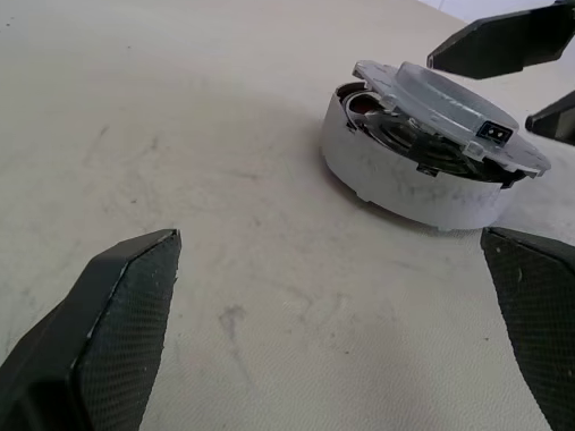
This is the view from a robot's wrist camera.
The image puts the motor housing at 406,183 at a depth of 17.3 cm.
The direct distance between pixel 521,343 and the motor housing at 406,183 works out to 9.3 cm.
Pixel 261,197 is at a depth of 17.9 cm.
